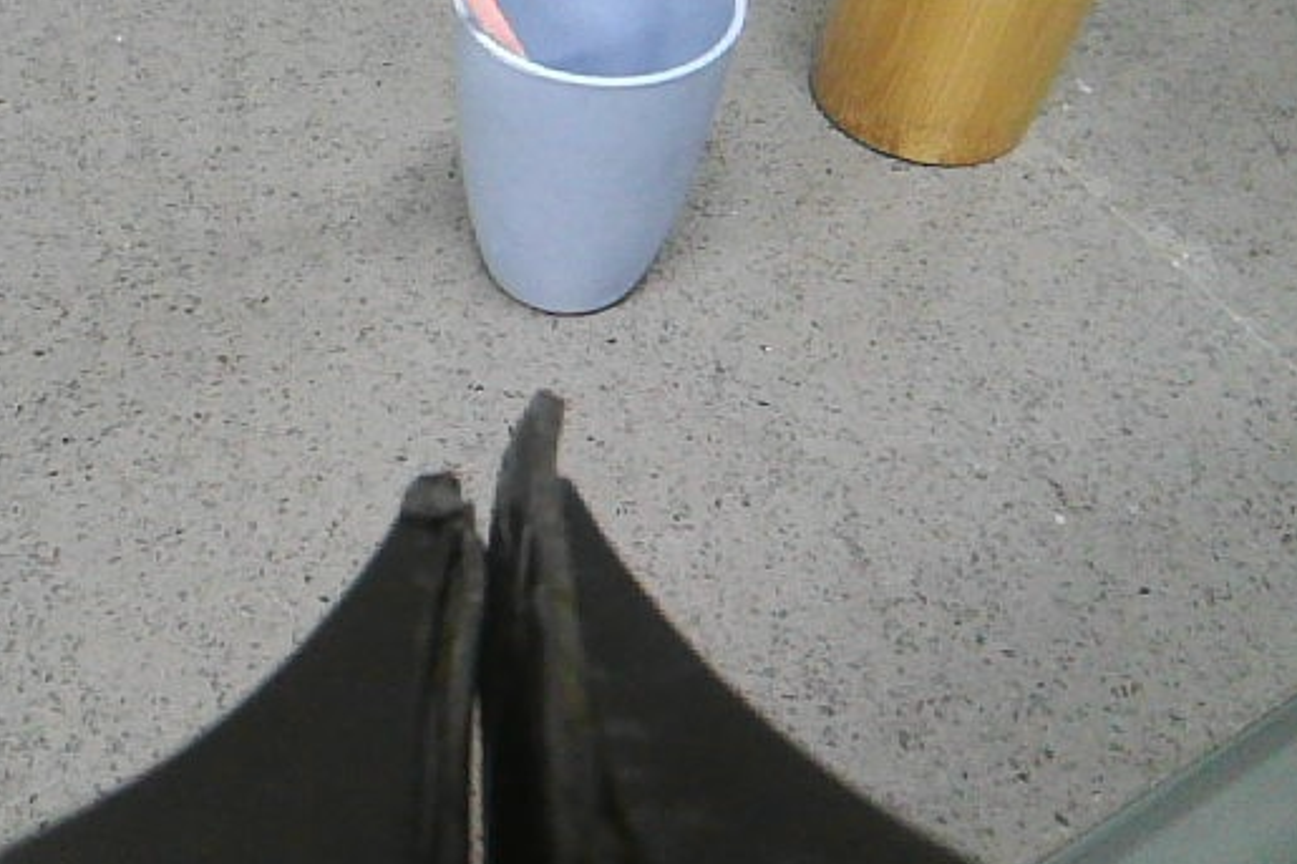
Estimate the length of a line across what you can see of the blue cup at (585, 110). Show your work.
True size: about 6.9 cm
Endpoints: (459, 110), (716, 110)
Size in the image = 716 - 459 = 257 px
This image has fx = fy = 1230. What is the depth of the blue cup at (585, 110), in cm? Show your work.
Depth = focal length * true size / size in the image = 1230 * 6.9 / 257 = 33.0 cm
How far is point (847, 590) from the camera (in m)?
0.332
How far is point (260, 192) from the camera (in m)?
0.422
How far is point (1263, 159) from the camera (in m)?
0.457
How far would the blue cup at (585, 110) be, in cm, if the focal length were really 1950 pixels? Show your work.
Depth = focal length * true size / size in the image = 1950 * 6.9 / 257 = 52.4 cm
